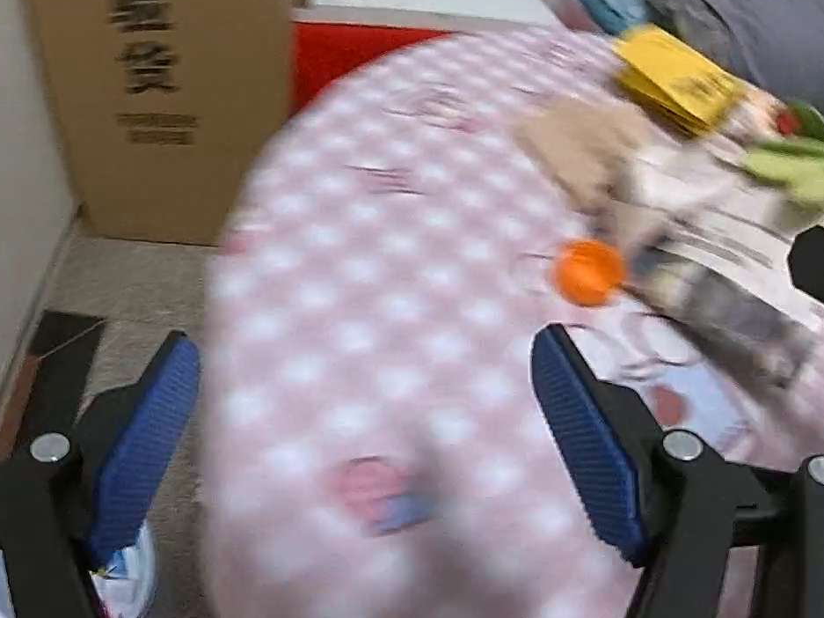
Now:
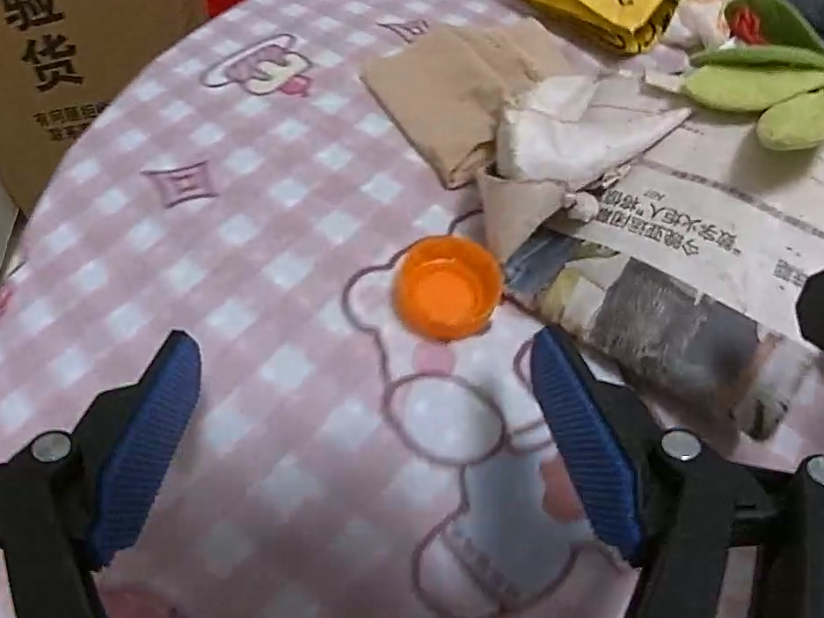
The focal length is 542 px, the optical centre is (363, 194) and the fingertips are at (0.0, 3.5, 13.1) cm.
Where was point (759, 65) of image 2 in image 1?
[791, 151]
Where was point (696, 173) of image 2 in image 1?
[745, 218]
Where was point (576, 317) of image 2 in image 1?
[667, 300]
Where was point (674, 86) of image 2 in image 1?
[733, 160]
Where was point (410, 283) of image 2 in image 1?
[560, 267]
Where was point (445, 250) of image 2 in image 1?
[583, 248]
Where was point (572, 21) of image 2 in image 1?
[655, 106]
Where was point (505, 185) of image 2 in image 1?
[630, 208]
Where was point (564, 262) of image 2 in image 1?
[659, 265]
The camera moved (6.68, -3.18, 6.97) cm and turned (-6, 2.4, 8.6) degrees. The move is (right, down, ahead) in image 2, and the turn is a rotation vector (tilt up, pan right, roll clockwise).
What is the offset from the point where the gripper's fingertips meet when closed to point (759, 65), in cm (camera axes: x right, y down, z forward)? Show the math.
In image 1: (791, 151)
Lens distortion: too large to triangulate
Depth: about 15.6 cm
Right of the camera: about 14.6 cm
Down from the camera: about -4.8 cm
From the fingertips = (right, down, depth) - fingertips = (14.6, -4.8, 15.6) - (0.0, 3.5, 13.1) = (14.6, -8.3, 2.5) cm
If I closed now, would that point be between the fingertips? no
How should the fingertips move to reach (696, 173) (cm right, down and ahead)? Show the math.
In image 1: (745, 218)
Lens distortion: too large to triangulate
Depth: about 15.2 cm
Right of the camera: about 10.8 cm
Down from the camera: about -0.7 cm
From the fingertips = (right, down, depth) - fingertips = (10.8, -0.7, 15.2) - (0.0, 3.5, 13.1) = (10.8, -4.2, 2.1) cm
If I closed now, would that point be between the fingertips? no
